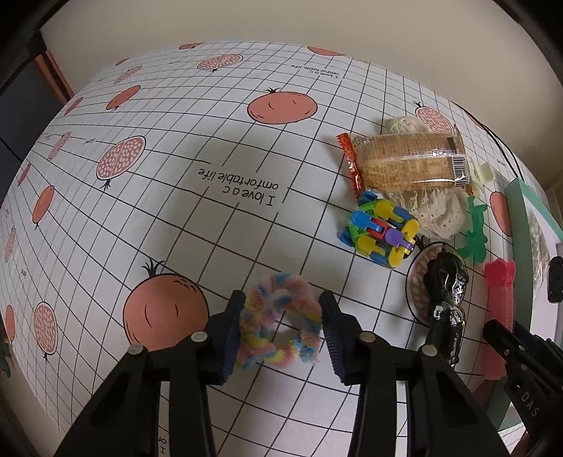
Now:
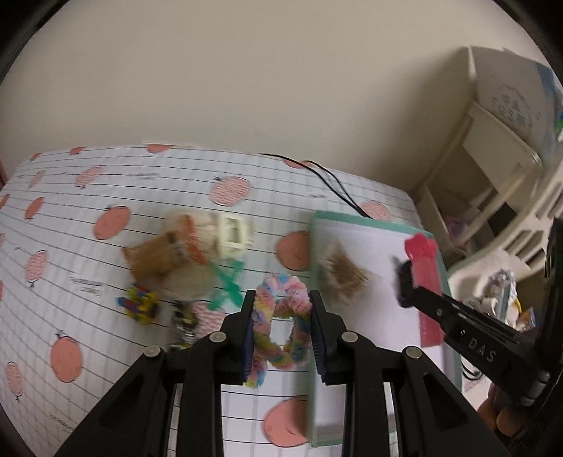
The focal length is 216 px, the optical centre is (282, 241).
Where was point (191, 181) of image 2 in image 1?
[389, 95]
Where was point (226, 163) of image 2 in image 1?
[419, 93]
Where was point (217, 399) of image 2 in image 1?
on the gripper
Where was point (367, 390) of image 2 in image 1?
on the gripper
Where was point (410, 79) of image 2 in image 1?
out of view
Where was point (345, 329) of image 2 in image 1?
on the gripper
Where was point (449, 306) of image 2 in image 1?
on the gripper
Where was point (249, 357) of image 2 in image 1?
on the gripper
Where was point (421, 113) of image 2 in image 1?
out of view
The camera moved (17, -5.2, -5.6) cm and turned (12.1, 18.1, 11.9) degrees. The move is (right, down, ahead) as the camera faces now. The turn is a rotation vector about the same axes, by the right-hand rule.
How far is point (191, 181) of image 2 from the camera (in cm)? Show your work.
In image 1: (389, 95)
Lens distortion: too large to triangulate
Depth ≈ 31.2 cm
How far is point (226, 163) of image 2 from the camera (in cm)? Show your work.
In image 1: (419, 93)
Lens distortion: too large to triangulate
Depth ≈ 34.9 cm
